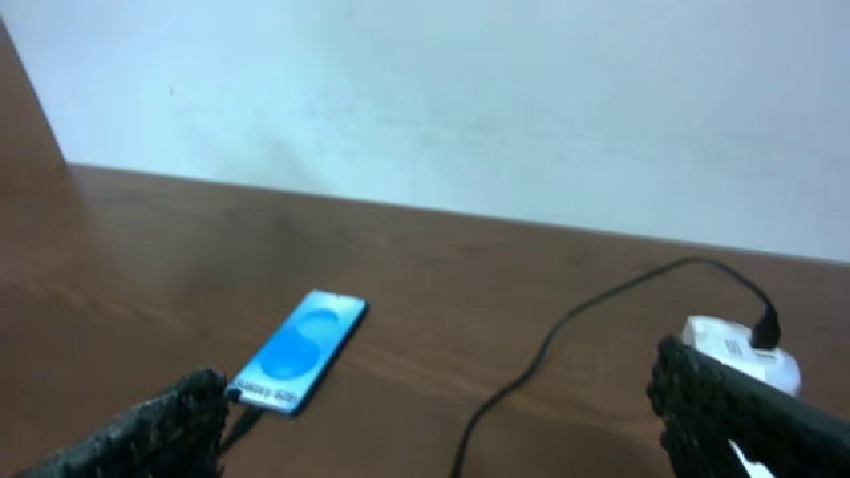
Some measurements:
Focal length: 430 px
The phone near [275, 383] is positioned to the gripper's left.
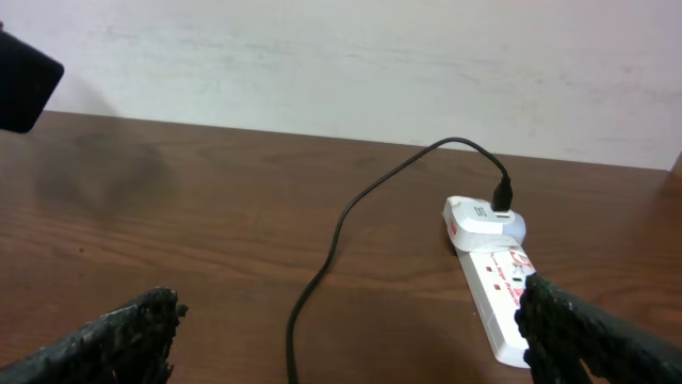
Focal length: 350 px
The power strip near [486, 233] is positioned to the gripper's right.
